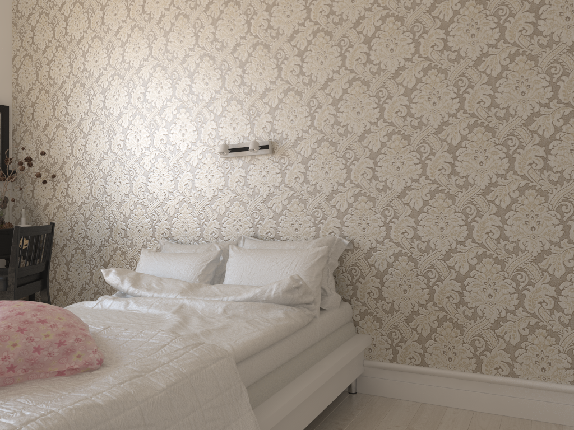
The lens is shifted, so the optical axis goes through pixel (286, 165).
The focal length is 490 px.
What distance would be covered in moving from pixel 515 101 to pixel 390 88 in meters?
0.56

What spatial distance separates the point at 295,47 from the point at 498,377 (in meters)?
1.84

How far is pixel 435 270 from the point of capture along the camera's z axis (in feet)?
7.40

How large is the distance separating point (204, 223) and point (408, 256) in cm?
119

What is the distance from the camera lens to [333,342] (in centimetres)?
217

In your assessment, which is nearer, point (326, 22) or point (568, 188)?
point (568, 188)

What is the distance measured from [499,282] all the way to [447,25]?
1174 millimetres

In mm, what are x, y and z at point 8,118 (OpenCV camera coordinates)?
(-2109, -350, 3741)

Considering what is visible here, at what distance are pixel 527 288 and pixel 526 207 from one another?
34 centimetres

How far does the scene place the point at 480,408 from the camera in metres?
2.13

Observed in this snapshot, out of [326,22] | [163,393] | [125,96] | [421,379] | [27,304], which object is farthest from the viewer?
[125,96]

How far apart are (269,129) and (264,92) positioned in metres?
0.21

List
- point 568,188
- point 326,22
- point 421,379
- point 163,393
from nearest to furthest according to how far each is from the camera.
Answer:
point 163,393 → point 568,188 → point 421,379 → point 326,22

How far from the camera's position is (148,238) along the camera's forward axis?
3.08m

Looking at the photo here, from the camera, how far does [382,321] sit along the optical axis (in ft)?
7.75

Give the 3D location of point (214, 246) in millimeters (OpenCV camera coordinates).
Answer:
(-395, 443, 2689)

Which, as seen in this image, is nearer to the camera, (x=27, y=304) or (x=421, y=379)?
(x=27, y=304)

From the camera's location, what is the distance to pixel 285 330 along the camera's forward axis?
1820 millimetres

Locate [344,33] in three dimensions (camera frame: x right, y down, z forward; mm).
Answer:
(293, -670, 2521)

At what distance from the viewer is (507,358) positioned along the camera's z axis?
82.7 inches

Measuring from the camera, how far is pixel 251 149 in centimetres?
265

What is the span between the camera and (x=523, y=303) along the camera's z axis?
2.08 meters

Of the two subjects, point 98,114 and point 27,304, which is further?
point 98,114
